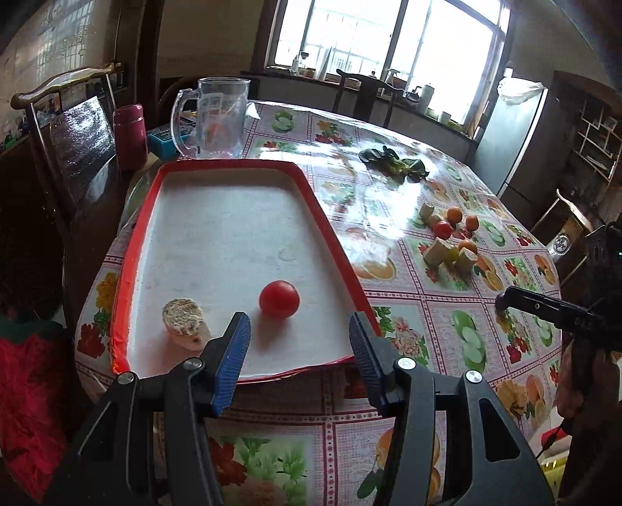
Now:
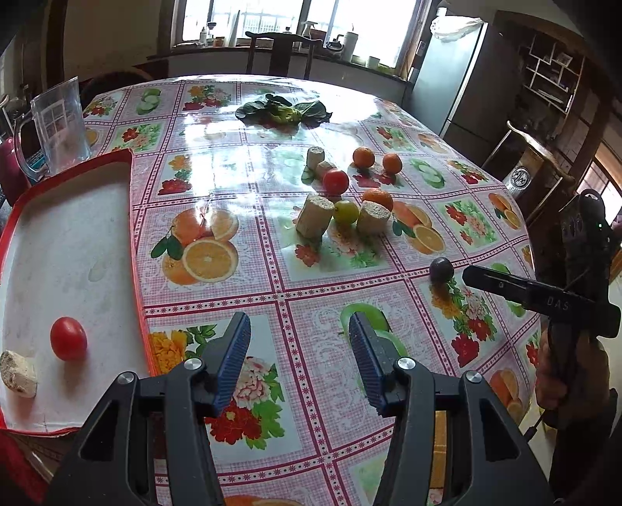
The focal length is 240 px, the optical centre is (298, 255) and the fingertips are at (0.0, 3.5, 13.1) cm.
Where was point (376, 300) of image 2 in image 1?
[468, 311]
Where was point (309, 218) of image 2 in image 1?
[435, 253]
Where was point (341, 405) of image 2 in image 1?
[455, 367]
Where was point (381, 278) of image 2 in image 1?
[470, 299]
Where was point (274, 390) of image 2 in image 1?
[424, 351]
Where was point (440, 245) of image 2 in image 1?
[501, 287]
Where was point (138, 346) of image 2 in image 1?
[339, 314]
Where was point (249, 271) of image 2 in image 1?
[403, 278]
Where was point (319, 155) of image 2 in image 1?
[431, 209]
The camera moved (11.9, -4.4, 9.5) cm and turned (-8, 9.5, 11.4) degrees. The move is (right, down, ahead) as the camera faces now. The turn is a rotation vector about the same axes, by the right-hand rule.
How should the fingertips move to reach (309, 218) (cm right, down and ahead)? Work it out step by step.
In image 1: (435, 253)
Lens distortion: too large to triangulate
Depth ≈ 21.2 cm
Right of the camera = (x − centre x) × depth ÷ focal length = (309 − 298) × 21.2 ÷ 240 = 1.0 cm
Down from the camera = (y − centre y) × depth ÷ focal length = (218 − 255) × 21.2 ÷ 240 = -3.3 cm
Offset = (right, down, depth) − fingertips = (1.0, -3.3, 21.2) − (0.0, 3.5, 13.1) = (1.0, -6.8, 8.1) cm
Between the fingers? no
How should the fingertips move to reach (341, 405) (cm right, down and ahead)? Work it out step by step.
In image 1: (455, 367)
Lens distortion: large, but it has little effect on this depth
With the camera's turn undone = (455, 367) rotated by (8, -9.5, -11.4) degrees = (411, 296)
Shift in y = 296 − 405 = -109 px
Pixels from centre = 296 − 255 = 41 px
Depth = (focal length × move down − pixels from centre × move ahead) ÷ shift = (240 × (-4.4) − 41 × 9.5) ÷ (-109) = (-1056 − 389.5) ÷ (-109) = -1445.5 ÷ (-109) = 13.3 cm
Right of the camera ≈ 2.8 cm
Down from the camera ≈ 9.8 cm
Offset = (right, down, depth) − fingertips = (2.8, 9.8, 13.3) − (0.0, 3.5, 13.1) = (2.8, 6.3, 0.2) cm
Between the fingers? no
